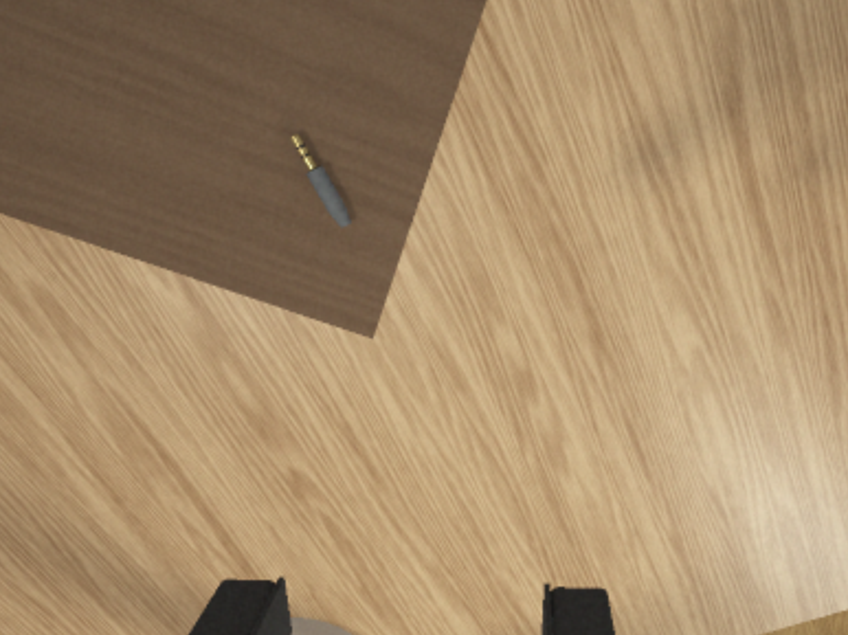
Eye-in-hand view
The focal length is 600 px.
1. Fingertips to the plug: how far (m)? Round it. Return JSON.
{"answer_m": 0.17}
